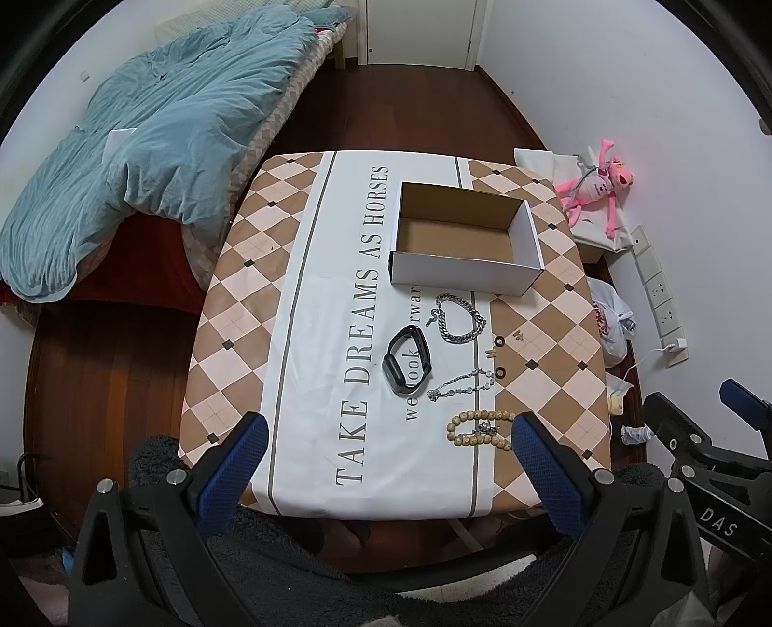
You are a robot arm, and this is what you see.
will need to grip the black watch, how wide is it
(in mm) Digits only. 56
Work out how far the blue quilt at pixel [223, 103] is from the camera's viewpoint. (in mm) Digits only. 379
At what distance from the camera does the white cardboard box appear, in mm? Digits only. 404
